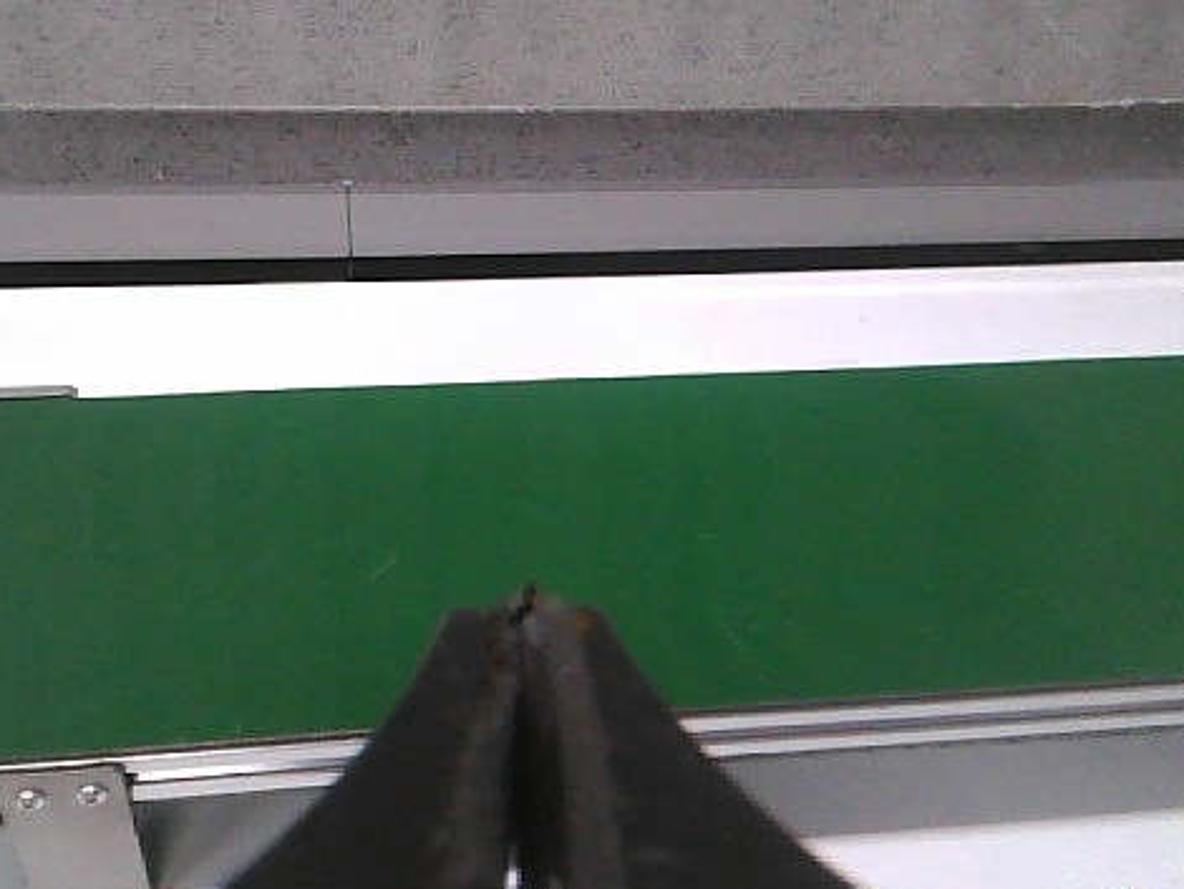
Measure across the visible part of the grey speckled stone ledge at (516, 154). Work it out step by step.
Real size ~ 3.6 cm
Edge pixels: (516, 112), (516, 185)
Size in the image = 185 - 112 = 73 px
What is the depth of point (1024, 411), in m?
0.46
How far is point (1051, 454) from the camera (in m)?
0.44
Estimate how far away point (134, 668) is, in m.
0.35
